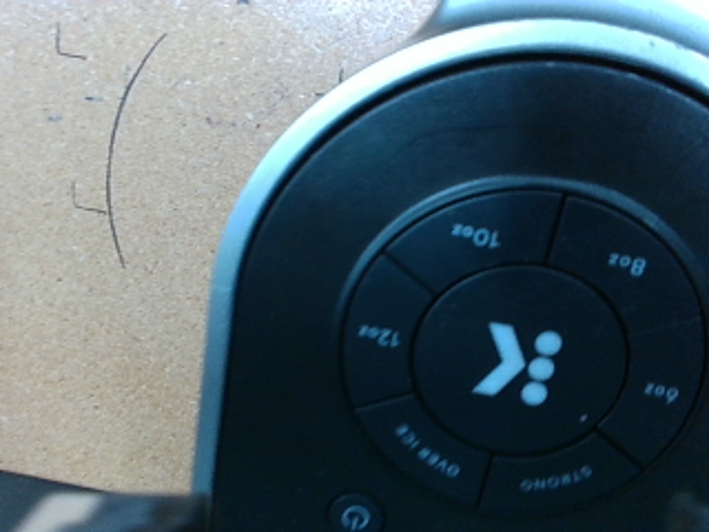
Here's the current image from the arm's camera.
pixel 156,362 depth from viewpoint (cm) = 49.9
nearer item, pixel 683,43 vs pixel 45,100 = pixel 683,43
pixel 98,87 distance from viewpoint (cm) = 43.4
pixel 45,100 → pixel 324,147 length (cm) = 39.0
deeper of pixel 136,402 and pixel 532,380 = pixel 136,402
